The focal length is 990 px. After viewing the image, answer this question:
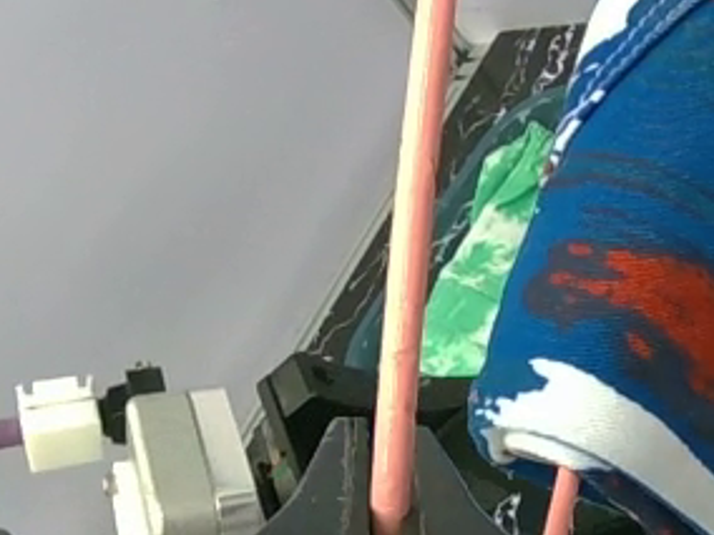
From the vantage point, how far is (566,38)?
3.652 ft

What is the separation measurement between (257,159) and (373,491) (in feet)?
3.278

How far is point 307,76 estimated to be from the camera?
1124mm

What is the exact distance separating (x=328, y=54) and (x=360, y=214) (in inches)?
7.37

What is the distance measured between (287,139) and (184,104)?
135 mm

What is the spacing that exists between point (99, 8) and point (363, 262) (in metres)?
0.370

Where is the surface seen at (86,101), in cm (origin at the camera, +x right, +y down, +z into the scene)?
(-25.8, -15.8, 95.9)

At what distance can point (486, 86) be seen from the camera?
3.764ft

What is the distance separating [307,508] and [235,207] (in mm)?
988

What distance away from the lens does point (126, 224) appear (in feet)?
3.277

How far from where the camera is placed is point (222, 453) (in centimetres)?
22.5

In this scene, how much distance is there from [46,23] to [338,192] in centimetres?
38.5

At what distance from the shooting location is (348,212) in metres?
1.164

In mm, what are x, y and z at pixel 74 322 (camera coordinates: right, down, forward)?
(-276, 55, 972)

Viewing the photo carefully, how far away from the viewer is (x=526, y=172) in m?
0.912

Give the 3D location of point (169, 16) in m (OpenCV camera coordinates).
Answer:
(-0.187, -0.251, 1.006)

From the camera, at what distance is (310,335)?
106.1cm

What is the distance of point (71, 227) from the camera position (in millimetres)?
961
